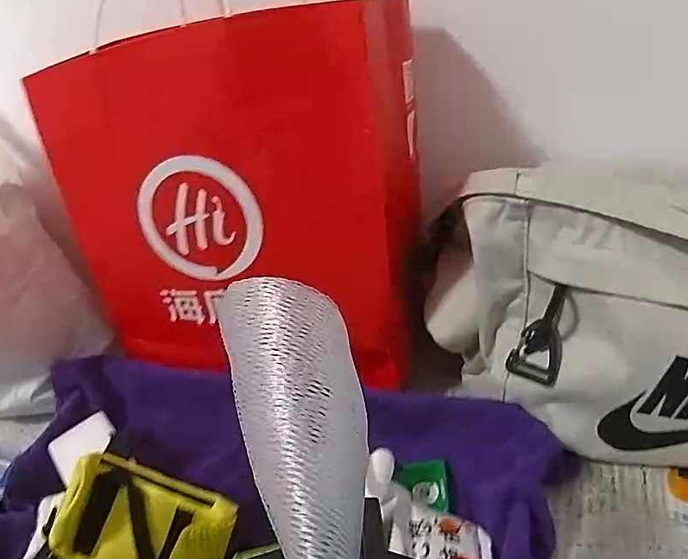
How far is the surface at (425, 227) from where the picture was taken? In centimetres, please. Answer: 38.7 centimetres
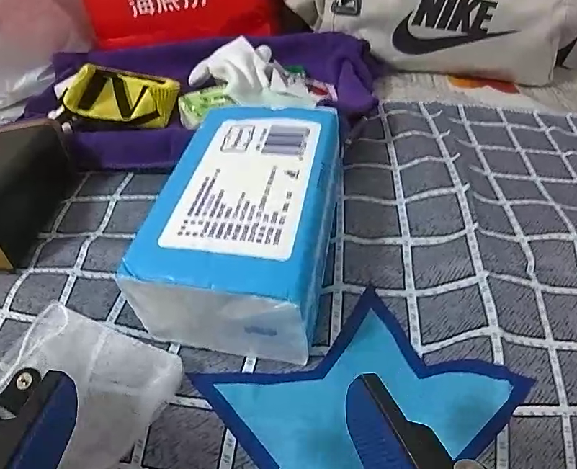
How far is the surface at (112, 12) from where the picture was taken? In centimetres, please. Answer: 46.3 centimetres
